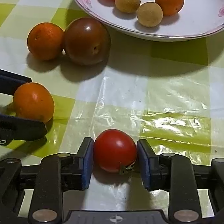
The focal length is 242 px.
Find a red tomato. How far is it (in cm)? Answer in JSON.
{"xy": [115, 150], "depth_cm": 13.5}
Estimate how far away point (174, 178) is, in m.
0.081
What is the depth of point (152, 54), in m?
0.218
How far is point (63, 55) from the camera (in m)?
0.215
